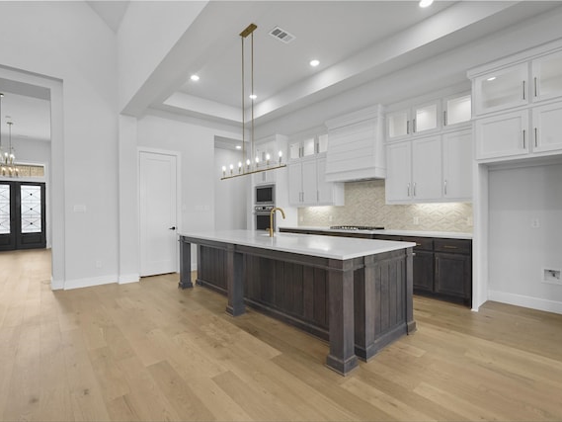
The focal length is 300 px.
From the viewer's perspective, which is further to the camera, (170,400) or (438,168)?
(438,168)

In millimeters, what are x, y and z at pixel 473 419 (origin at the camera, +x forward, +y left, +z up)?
(1656, -1066, -1154)

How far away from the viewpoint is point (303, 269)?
9.49 feet

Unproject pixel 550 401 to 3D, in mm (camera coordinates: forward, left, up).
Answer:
(1811, -1632, -1154)

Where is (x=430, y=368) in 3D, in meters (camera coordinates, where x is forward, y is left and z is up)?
(2.20, -1.10, -1.16)

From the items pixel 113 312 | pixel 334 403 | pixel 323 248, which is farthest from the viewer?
pixel 113 312

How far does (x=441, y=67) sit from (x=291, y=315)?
3.36 m

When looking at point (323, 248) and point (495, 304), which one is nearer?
point (323, 248)

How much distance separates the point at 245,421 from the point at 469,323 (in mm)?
2549

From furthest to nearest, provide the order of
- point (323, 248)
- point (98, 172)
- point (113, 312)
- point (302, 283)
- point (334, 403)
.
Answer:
point (98, 172) > point (113, 312) > point (302, 283) > point (323, 248) > point (334, 403)

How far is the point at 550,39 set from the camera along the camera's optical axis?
2864 mm

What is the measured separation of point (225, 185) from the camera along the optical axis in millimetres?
8036

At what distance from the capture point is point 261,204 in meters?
6.51

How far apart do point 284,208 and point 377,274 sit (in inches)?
155

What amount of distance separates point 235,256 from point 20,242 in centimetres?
963

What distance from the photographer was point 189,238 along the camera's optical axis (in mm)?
4396

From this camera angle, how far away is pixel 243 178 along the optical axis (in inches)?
319

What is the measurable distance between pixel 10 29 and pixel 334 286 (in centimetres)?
549

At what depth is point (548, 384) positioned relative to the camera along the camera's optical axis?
1978 millimetres

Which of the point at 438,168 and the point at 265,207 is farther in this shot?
the point at 265,207

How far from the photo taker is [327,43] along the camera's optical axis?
392 cm

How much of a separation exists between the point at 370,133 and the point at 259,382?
384cm

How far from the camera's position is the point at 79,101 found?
4.71m
